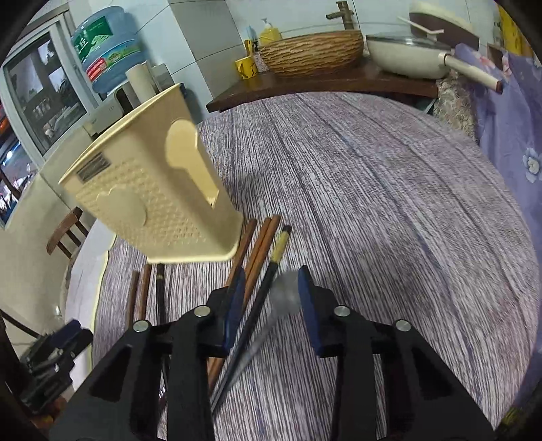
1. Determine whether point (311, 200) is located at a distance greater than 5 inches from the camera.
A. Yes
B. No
A
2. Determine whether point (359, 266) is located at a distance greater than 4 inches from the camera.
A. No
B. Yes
B
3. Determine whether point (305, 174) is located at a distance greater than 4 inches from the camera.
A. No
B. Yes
B
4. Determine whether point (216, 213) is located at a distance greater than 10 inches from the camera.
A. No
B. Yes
A
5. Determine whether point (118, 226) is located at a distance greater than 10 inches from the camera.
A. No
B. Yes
A
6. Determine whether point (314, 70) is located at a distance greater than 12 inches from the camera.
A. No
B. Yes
B
